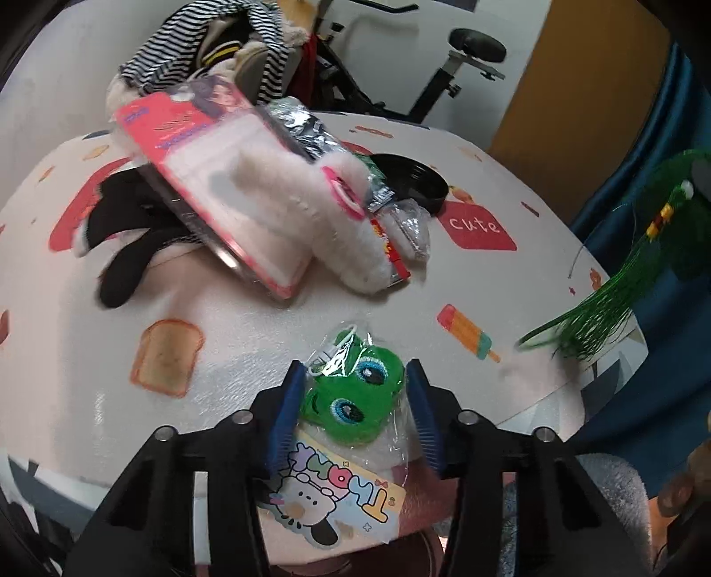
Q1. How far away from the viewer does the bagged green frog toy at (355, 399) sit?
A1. 0.11 m

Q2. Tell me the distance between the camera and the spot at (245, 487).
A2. 0.05 m

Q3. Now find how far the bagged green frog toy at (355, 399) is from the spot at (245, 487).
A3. 0.06 m

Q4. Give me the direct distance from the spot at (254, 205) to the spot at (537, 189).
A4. 0.66 m

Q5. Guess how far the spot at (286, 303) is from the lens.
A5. 0.16 m

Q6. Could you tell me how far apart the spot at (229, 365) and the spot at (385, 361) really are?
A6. 0.08 m

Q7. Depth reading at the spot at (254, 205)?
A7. 0.13 m

